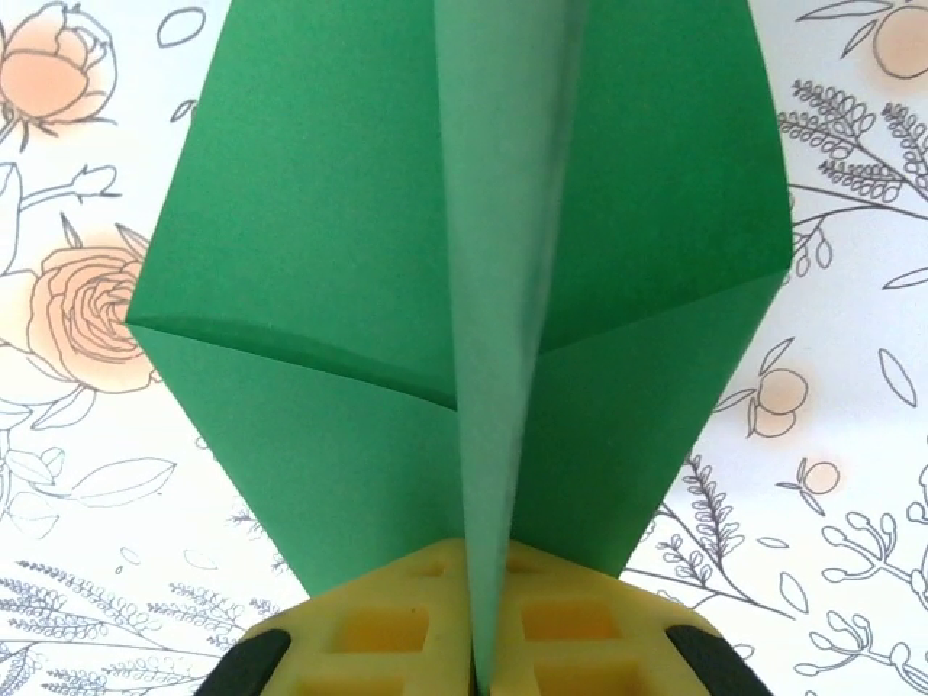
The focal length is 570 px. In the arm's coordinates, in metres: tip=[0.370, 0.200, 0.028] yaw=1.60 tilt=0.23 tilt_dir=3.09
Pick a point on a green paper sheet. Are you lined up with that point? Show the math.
Green paper sheet: pixel (392, 231)
Going straight down, the gripper lands at: (472, 517)
Error right in the picture ≈ -0.011 m
Error up in the picture ≈ 0.053 m
Picture right, in the arm's axes = (cos(yaw), sin(yaw)) = (cos(1.60), sin(1.60)) = (-0.029, 1.000)
Picture up, in the arm's axes = (-sin(yaw), cos(yaw)) = (-1.000, -0.029)
Move = error right * picture right + error up * picture up = -0.011 * (-0.029, 1.000) + 0.053 * (-1.000, -0.029) = (-0.053, -0.013) m
New position = tip + move = (0.370, 0.200) + (-0.053, -0.013) = (0.317, 0.187) m
Length of the move = sqrt((-0.053)^2 + (-0.013)^2) = 0.055 m
Lined up (within 0.02 m)? 0.055 >= 0.02, so no
